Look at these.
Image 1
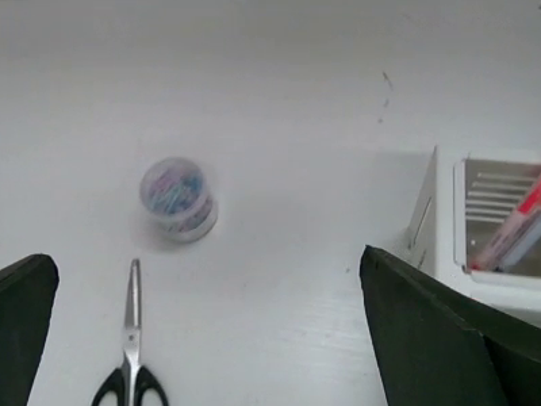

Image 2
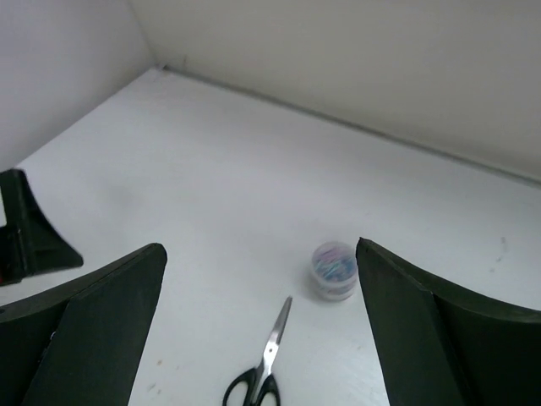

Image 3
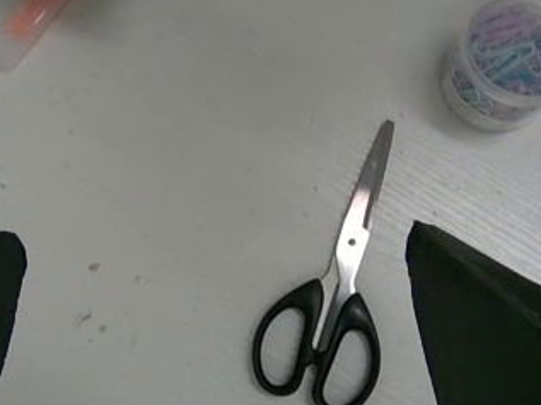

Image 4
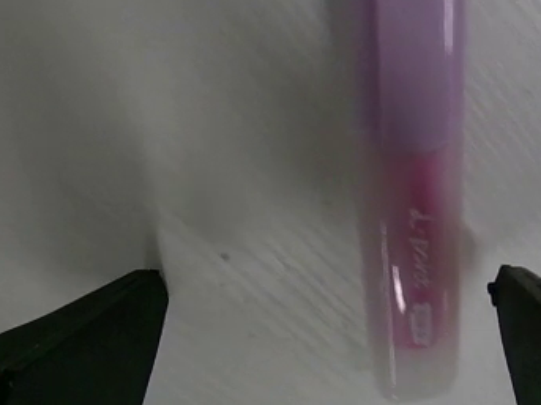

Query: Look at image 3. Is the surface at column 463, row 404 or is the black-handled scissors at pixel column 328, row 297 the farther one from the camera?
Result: black-handled scissors at pixel column 328, row 297
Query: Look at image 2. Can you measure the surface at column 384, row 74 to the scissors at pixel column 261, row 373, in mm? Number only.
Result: 471
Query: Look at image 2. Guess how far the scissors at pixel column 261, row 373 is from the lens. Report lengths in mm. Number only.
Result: 382
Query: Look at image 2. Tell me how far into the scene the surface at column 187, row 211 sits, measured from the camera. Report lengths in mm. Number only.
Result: 544
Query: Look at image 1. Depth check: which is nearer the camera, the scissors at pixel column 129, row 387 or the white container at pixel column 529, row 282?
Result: white container
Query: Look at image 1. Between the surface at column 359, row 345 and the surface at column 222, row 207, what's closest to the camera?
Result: surface at column 359, row 345
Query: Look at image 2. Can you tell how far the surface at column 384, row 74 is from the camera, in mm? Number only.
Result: 533
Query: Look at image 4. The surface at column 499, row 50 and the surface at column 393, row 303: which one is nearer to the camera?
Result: surface at column 499, row 50
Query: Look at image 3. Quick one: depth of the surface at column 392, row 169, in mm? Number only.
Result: 368
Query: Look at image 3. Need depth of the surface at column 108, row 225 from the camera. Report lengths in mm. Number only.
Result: 364
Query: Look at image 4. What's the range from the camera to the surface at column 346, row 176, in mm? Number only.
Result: 145
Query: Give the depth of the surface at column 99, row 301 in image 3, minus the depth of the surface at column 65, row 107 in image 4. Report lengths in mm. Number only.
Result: 220
